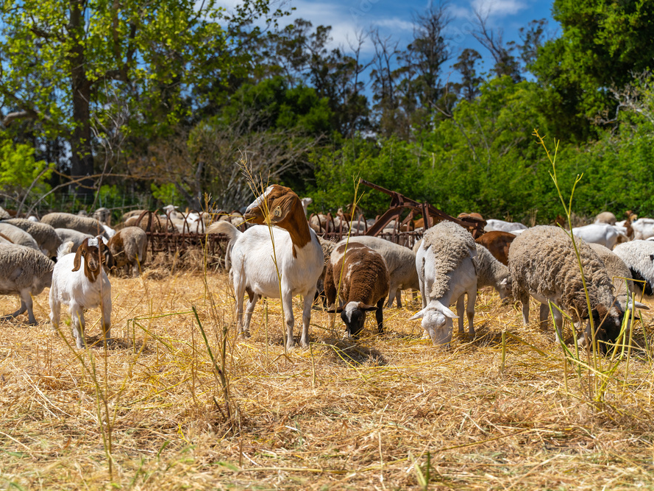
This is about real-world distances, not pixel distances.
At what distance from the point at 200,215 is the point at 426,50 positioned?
34.7m

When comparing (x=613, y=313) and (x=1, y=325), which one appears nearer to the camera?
(x=613, y=313)

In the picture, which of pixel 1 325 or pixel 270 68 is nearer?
pixel 1 325

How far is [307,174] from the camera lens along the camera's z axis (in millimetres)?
27563

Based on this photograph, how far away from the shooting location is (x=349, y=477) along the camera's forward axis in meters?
2.75

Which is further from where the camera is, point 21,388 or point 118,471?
point 21,388

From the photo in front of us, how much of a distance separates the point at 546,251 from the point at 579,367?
1.72 m

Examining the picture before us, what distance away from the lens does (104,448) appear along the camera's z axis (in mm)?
2888

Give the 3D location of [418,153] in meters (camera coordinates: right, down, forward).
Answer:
(4.71, -4.76, 27.57)

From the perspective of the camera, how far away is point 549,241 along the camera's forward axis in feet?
17.5

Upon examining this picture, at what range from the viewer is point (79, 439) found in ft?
10.3

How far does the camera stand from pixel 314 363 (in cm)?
441

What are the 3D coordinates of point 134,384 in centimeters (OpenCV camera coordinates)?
(-150, 108, 411)

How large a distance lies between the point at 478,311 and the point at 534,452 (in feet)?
15.5

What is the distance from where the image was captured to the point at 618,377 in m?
4.10

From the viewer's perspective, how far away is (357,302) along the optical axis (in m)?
5.49

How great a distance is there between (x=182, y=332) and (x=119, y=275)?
5653mm

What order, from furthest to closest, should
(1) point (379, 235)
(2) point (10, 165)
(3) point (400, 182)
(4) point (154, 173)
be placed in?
(2) point (10, 165)
(4) point (154, 173)
(3) point (400, 182)
(1) point (379, 235)

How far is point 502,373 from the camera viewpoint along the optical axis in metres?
4.23

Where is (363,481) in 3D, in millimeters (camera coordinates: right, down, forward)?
(185, 1214, 2745)

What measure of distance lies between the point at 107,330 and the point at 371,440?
130 inches

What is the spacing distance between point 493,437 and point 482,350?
2.13 meters

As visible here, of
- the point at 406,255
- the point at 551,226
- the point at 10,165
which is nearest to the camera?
the point at 551,226
